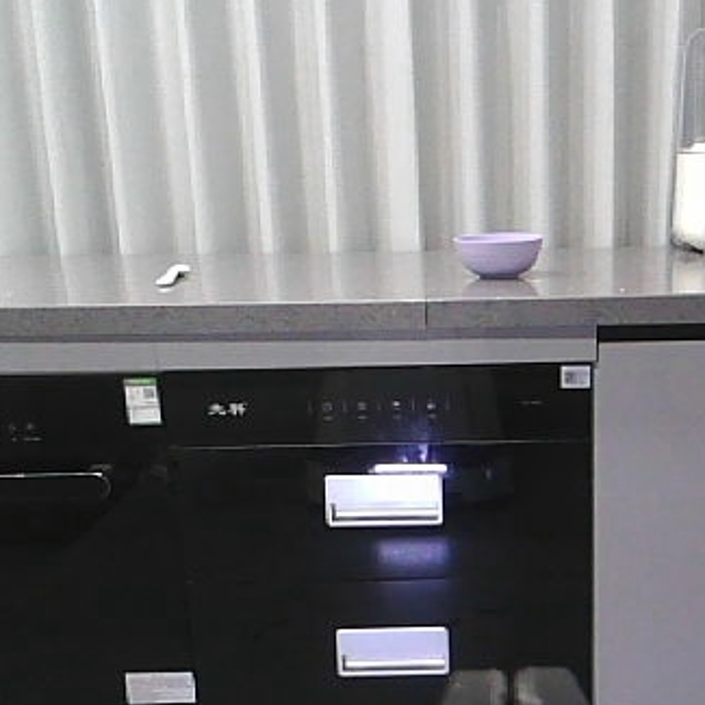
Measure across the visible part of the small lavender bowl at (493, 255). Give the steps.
True size ≈ 11.7 cm
Endpoints: (458, 255), (539, 255)
Apparent size = 539 − 458 = 81 px
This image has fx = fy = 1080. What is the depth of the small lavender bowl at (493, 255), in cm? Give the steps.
Depth = focal length × true size / apparent size = 1080 × 11.7 / 81 = 156.0 cm
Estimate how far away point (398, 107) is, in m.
1.94
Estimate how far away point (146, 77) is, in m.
1.98
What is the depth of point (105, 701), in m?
1.62
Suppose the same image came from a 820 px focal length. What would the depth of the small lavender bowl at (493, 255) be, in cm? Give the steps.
Depth = focal length × true size / apparent size = 820 × 11.7 / 81 = 118.4 cm
